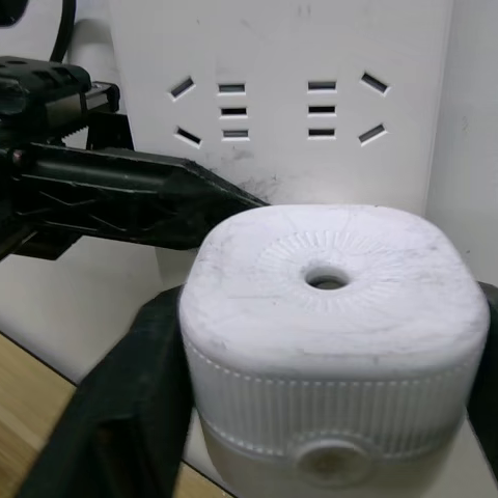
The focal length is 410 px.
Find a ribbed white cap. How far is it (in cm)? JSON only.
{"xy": [348, 378], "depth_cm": 6.2}
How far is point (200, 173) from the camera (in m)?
0.109
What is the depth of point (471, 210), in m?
0.156
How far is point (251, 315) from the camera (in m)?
0.068
